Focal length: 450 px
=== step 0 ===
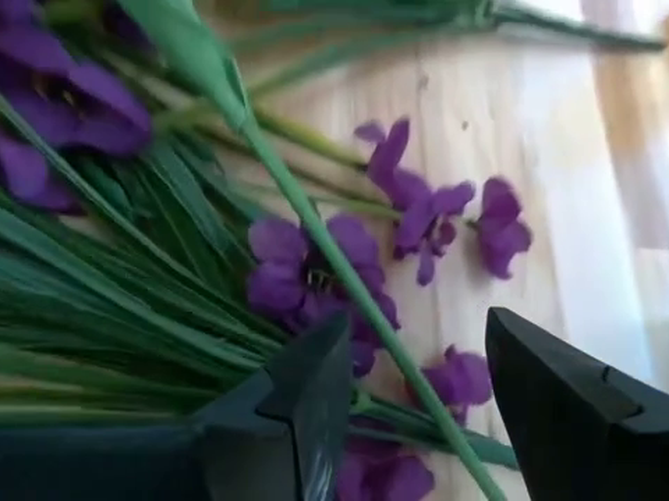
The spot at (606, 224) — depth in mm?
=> ~185 mm
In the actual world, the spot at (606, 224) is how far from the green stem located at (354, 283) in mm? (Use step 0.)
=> ~130 mm
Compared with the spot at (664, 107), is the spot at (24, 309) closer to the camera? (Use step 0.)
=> yes
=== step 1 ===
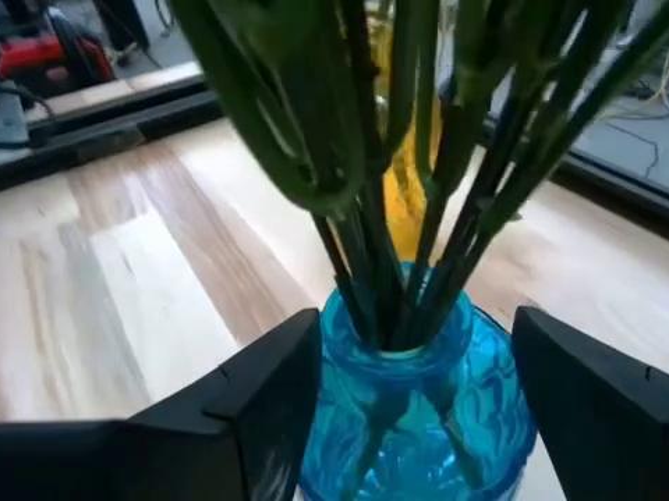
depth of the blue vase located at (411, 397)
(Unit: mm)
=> ~96 mm
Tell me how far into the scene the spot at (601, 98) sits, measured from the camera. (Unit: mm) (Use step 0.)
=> ~209 mm
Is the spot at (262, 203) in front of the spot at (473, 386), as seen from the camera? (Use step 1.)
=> no
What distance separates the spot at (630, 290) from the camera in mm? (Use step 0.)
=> ~178 mm
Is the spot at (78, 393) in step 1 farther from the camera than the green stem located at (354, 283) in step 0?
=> yes
